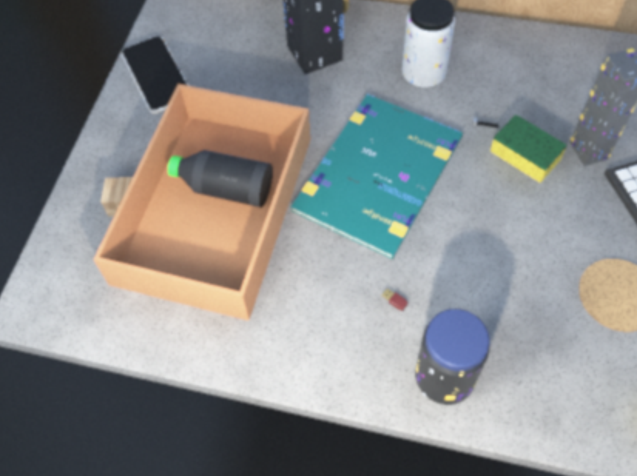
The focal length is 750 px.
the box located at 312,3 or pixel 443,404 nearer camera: pixel 443,404
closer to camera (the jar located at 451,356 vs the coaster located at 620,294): jar
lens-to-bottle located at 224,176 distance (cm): 102.1
